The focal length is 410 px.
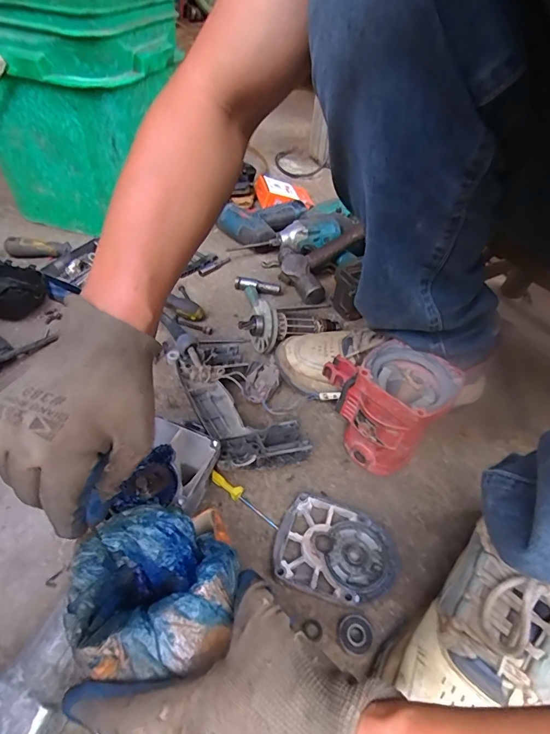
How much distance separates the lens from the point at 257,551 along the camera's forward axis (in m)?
0.415

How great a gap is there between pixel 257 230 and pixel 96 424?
2.023ft

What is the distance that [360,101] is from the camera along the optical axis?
248mm

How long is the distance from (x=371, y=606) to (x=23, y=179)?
84.8 centimetres

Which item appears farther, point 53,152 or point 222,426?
point 53,152

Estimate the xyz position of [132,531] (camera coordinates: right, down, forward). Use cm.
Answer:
(-10.2, 11.8, 29.1)

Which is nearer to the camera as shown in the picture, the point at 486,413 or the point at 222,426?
the point at 222,426

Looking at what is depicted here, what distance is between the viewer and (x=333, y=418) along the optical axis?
1.763 feet

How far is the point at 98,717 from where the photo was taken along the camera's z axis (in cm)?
21.5

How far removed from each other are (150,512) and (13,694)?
14.7 centimetres

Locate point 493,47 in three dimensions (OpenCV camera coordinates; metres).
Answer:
(0.112, -0.164, 0.209)

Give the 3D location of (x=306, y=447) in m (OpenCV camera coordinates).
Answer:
(0.036, 0.090, 0.457)

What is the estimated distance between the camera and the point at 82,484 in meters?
0.223

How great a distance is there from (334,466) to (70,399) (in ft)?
1.145

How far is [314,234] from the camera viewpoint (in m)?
0.763

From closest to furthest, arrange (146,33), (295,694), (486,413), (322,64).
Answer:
1. (295,694)
2. (322,64)
3. (486,413)
4. (146,33)

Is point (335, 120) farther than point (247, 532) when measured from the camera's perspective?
No

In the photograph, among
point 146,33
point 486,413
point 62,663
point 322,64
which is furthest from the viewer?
point 146,33

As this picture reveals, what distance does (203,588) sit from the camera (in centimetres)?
25.2

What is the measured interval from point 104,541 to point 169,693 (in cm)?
10.9

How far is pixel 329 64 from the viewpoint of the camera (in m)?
0.246

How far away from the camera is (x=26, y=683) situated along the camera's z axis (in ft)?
0.939
